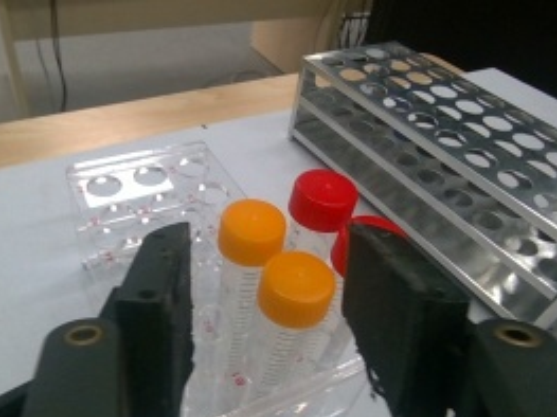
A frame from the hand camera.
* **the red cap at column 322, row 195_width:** 1.9 centimeters.
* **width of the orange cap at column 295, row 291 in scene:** 1.9 centimeters.
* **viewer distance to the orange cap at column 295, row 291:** 12.3 centimeters.
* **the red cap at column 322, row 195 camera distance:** 14.3 centimeters.
